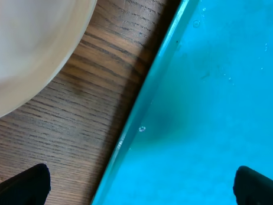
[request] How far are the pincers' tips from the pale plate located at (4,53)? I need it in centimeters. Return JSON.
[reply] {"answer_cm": 9.9}
